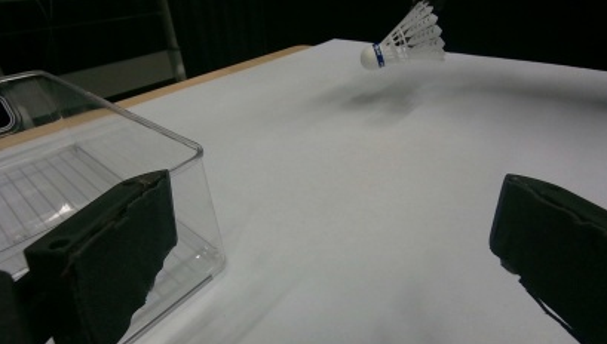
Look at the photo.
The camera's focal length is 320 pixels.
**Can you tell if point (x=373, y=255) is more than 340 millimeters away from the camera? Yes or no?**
no

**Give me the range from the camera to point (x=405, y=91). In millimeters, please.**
430

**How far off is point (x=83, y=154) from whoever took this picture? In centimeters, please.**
31.0

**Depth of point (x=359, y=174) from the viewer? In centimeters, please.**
27.1

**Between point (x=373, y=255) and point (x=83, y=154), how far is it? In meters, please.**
0.288

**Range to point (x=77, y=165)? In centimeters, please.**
29.5

